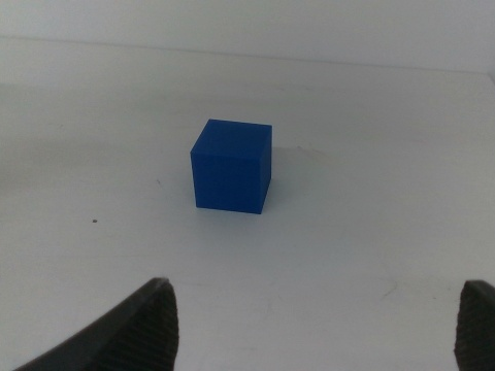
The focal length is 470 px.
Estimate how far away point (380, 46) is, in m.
0.62
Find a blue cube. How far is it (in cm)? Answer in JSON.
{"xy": [232, 166], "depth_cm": 34.1}
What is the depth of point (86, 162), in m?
0.41
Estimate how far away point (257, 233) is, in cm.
35.2
